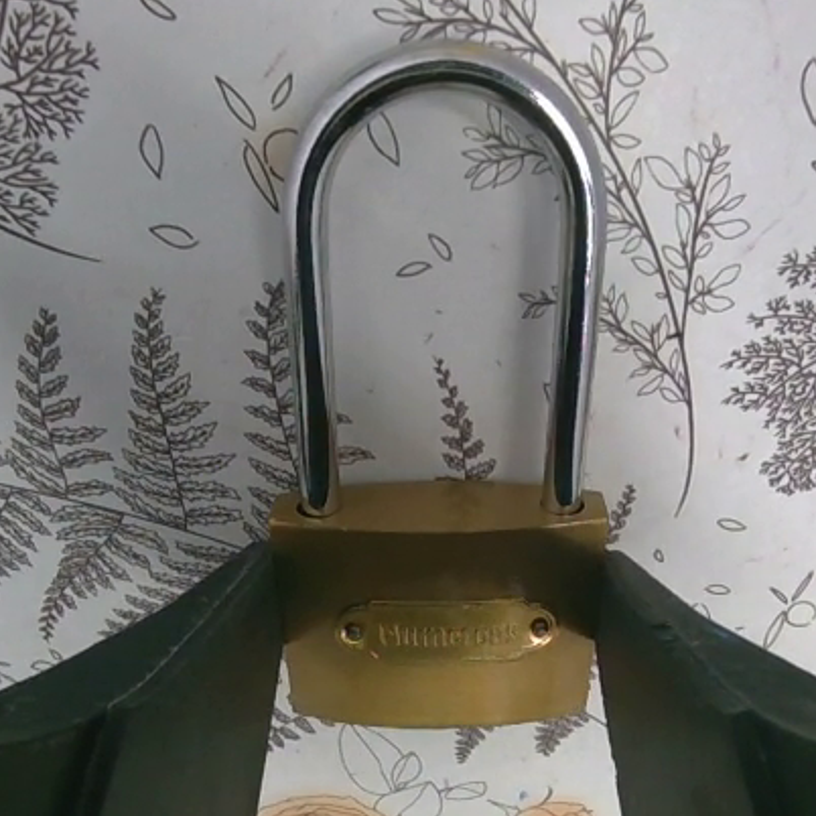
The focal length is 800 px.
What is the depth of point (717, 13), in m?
0.11
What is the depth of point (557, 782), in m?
0.19
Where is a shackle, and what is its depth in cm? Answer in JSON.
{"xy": [415, 68], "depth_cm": 10.8}
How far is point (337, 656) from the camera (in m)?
0.14
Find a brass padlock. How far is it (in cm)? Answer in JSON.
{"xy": [443, 597], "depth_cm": 13.8}
